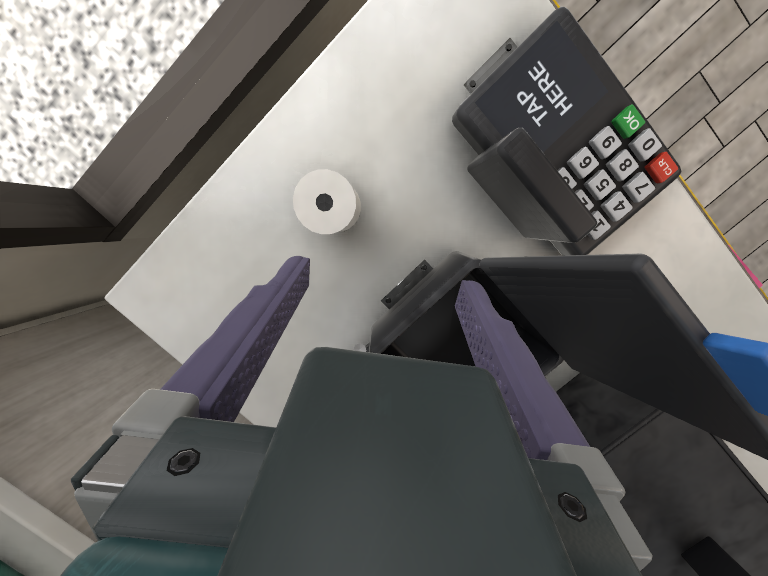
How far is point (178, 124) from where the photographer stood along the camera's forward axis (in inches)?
26.06

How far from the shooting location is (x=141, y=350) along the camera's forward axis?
0.887m

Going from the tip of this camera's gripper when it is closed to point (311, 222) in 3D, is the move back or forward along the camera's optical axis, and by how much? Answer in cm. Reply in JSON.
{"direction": "forward", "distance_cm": 14.9}

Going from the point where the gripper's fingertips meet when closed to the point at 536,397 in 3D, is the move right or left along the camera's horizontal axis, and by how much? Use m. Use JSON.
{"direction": "right", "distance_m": 0.045}

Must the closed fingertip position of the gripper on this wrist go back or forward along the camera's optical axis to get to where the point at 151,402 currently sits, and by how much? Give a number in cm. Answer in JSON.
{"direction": "back", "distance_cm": 9.9}

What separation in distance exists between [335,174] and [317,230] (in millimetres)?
58

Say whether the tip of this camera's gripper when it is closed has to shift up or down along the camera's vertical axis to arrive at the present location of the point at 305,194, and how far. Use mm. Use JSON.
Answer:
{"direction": "up", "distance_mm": 91}

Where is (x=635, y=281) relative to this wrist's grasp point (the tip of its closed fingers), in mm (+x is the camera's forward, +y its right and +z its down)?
(-29, 113, 0)

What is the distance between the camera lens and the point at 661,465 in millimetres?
344

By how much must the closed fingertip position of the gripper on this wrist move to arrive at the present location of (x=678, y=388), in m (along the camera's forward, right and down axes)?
(0.013, 0.172, 0.062)

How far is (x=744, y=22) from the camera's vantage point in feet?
3.797

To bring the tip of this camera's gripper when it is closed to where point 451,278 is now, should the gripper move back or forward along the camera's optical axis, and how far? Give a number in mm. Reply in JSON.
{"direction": "forward", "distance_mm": 145}

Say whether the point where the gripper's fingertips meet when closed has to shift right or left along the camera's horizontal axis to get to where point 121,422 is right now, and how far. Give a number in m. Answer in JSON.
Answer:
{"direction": "left", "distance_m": 0.055}

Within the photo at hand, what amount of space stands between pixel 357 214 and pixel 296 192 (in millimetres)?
76

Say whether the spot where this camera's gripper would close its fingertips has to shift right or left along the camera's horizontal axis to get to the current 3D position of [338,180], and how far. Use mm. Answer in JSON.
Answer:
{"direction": "left", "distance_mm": 46}

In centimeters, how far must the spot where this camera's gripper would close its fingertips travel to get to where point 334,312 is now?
26.1

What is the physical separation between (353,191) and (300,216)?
6.0 centimetres

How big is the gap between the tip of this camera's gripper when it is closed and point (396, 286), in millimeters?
242

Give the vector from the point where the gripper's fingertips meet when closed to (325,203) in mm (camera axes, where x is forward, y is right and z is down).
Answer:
(145, -59, -83)

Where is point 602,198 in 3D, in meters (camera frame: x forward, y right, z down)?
(0.343, 0.242, -0.099)
